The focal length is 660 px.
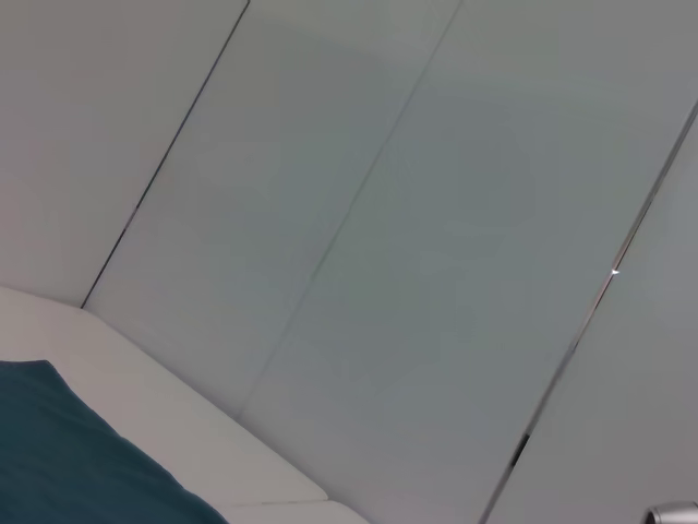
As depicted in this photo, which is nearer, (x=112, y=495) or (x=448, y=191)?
(x=112, y=495)

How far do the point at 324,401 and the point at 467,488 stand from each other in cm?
24.0

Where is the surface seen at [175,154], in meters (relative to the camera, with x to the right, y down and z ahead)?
(-0.305, -0.206, 1.219)

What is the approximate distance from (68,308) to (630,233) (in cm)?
89.6

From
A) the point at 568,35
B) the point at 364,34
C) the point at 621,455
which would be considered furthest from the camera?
the point at 364,34

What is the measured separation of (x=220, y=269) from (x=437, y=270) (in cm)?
38.3

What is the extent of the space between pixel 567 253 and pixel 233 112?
63.5 cm

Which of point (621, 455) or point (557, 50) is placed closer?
point (621, 455)

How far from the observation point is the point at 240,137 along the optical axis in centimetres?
117.2

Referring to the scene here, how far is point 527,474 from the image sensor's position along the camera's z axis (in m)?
0.819

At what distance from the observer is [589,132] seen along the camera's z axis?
903 mm

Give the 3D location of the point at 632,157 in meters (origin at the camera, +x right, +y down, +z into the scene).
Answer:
(0.376, -0.142, 0.869)

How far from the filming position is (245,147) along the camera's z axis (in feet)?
3.813

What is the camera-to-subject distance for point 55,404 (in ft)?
2.281

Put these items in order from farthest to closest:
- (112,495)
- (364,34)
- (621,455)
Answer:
(364,34)
(621,455)
(112,495)

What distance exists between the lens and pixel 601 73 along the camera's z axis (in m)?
0.918

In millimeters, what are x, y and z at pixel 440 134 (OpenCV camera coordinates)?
(148, -200, 1008)

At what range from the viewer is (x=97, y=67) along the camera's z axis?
104.8 centimetres

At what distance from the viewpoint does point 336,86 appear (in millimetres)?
1114

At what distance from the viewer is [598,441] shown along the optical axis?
79.4cm

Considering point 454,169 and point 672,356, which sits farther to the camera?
point 454,169

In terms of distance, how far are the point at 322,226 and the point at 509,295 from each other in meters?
0.324

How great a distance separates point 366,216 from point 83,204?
1.589 ft
